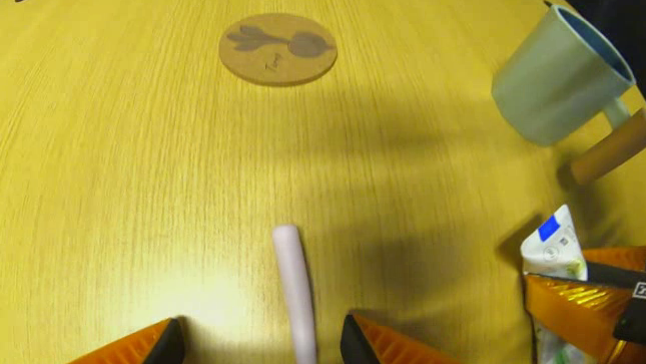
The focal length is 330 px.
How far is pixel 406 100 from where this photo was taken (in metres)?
0.215

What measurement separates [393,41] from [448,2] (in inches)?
5.84

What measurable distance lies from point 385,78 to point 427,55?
6.1 cm

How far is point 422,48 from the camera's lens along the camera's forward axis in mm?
245

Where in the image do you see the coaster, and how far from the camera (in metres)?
[277,48], 0.212 metres

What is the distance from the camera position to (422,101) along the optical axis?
21.8 centimetres

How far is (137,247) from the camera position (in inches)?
5.66

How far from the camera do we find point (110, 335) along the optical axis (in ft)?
0.398

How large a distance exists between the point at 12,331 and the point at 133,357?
0.115 metres

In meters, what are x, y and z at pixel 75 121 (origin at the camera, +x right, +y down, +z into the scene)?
(-0.161, -0.049, 0.163)

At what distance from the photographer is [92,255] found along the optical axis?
0.136 meters

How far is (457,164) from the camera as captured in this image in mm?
202

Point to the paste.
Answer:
[553, 250]

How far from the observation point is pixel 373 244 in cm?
17.0

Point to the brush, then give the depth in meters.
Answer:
(299, 330), 0.140 meters

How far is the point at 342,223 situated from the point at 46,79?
25.5 centimetres

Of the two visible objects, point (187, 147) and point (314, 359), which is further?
point (187, 147)

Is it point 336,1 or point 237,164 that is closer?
point 237,164

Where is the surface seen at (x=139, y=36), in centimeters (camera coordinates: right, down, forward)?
(-13.9, -13.6, 20.1)

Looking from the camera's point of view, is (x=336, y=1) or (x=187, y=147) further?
(x=336, y=1)
